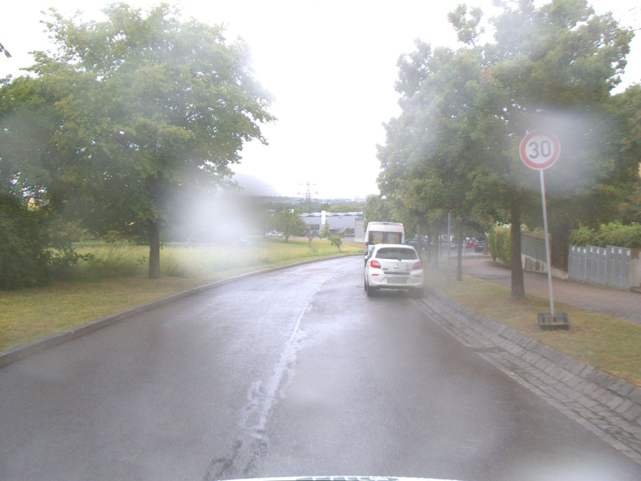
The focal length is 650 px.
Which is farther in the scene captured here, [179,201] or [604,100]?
[179,201]

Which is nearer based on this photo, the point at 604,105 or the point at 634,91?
the point at 604,105

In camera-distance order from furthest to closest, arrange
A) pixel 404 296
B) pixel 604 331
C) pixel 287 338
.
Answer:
pixel 404 296 > pixel 287 338 > pixel 604 331

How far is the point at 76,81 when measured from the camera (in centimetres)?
1552

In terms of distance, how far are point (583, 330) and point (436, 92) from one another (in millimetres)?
5280

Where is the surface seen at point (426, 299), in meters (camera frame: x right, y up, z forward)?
(2.92, -1.55, 17.92)

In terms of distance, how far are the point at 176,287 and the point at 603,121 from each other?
1250 centimetres

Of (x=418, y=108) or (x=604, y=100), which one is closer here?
(x=604, y=100)

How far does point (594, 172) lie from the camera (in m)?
10.8

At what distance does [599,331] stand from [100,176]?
11895 millimetres

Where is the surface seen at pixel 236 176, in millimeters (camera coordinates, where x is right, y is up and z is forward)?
(-3186, 2302, 24375)

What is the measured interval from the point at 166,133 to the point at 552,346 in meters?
10.4

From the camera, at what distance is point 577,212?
11.2 metres

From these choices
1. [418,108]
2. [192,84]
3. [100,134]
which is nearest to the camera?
[418,108]

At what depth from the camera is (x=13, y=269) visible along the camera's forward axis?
15.6 metres

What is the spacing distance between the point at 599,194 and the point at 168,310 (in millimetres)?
8989

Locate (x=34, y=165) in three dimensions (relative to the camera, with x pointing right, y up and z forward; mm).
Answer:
(-6793, 1701, 15275)

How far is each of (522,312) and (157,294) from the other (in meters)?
9.30

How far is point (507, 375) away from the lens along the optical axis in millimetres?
7588

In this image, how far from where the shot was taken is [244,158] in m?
22.2

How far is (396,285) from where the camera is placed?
18.4 meters

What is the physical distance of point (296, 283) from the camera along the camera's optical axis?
2310cm

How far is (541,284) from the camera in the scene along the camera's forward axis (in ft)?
74.3
